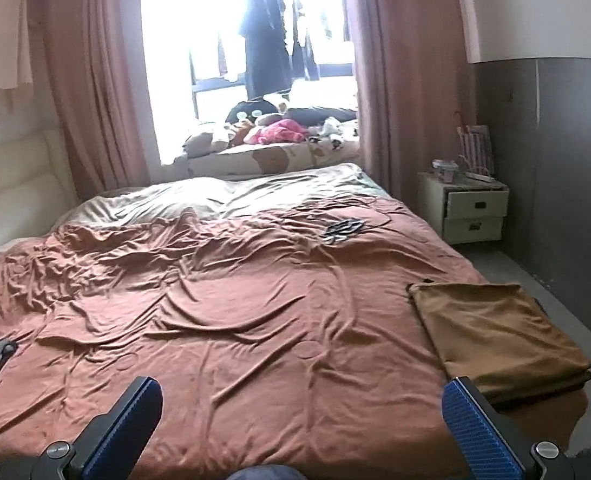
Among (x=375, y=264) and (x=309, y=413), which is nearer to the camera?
(x=309, y=413)

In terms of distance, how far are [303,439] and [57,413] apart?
1.369 ft

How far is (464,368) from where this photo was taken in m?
0.41

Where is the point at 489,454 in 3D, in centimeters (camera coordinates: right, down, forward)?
(6.1, 6.5, 7.8)

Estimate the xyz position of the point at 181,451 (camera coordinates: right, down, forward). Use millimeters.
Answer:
(-152, 272, 366)

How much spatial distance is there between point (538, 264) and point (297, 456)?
1649mm

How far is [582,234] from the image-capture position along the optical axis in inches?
43.58

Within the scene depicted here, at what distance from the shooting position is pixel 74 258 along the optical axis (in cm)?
96.6

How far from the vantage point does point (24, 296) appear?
2.469 feet

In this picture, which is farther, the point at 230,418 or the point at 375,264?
the point at 375,264

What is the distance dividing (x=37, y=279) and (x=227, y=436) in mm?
869

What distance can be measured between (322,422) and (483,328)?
30.3 cm

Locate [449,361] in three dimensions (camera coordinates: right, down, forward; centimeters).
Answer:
(22.5, 17.2, 43.8)

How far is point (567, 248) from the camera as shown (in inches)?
47.68

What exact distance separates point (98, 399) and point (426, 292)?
0.62 m

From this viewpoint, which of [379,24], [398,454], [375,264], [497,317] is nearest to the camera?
[398,454]

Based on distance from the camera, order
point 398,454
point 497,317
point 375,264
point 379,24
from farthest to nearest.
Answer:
1. point 379,24
2. point 375,264
3. point 497,317
4. point 398,454

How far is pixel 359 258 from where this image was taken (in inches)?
33.30

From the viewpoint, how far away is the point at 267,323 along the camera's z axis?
61.8 cm

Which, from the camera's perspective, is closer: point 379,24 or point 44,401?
point 44,401

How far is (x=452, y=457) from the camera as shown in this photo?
34.3 cm

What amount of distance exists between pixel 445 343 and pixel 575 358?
0.741ft

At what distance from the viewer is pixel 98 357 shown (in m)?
0.55
